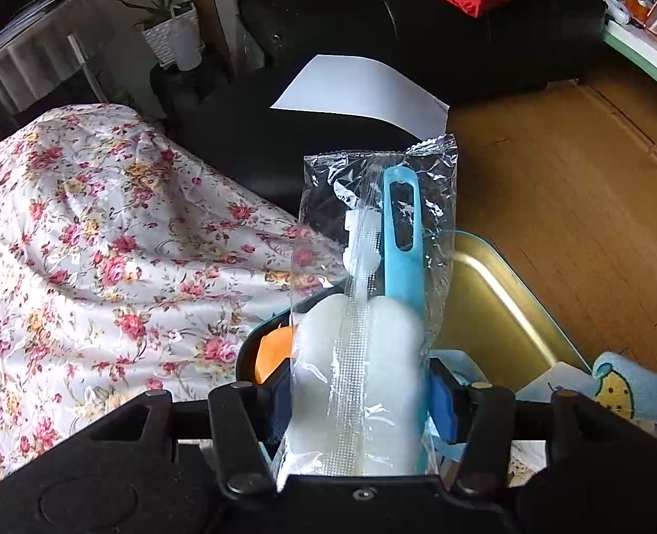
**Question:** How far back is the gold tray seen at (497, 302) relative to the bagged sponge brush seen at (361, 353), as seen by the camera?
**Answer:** By about 13.7 cm.

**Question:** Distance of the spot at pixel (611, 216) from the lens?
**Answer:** About 69.3 cm.

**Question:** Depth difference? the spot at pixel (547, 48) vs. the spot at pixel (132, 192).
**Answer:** Estimated 41.5 cm.

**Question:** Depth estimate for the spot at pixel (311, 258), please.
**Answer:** That's 15.4 cm.

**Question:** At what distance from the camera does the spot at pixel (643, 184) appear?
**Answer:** Maybe 73.0 cm.

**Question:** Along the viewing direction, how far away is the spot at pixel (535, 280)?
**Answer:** It's 64.3 cm away.

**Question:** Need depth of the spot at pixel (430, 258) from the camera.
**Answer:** 14.6 cm, roughly.

